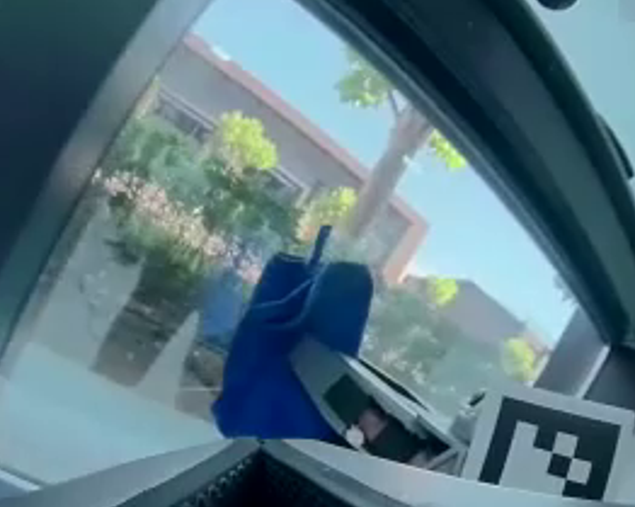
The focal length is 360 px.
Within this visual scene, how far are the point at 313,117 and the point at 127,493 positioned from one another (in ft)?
1.160

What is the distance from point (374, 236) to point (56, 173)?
0.336m

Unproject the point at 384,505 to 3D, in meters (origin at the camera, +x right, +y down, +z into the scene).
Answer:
(0.016, 0.054, 0.071)

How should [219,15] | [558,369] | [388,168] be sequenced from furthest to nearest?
[558,369], [388,168], [219,15]

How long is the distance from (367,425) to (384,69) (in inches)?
13.07

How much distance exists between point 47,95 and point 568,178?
50.2 centimetres

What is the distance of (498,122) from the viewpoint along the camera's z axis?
1.190 ft

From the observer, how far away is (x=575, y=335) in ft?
2.283

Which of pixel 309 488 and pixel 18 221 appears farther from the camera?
pixel 18 221

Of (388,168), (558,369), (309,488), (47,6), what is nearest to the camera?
(309,488)

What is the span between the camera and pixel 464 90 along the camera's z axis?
1.129 feet

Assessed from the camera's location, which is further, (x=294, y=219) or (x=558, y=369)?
(x=558, y=369)

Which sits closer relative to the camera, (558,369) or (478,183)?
(478,183)

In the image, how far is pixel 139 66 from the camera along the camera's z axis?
0.647 feet

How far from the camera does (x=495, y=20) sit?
12.12 inches

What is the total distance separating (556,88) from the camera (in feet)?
1.144

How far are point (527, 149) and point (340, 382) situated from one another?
13.02 inches

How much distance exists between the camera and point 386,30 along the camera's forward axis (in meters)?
0.314

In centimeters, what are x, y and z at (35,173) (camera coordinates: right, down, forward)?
(-13.9, -4.2, 14.8)

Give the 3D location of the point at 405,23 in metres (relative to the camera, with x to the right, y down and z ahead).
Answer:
(0.084, -0.203, 0.298)

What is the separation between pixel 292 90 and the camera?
1.125 ft

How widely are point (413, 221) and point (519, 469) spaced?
0.341m

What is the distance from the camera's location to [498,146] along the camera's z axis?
0.393m
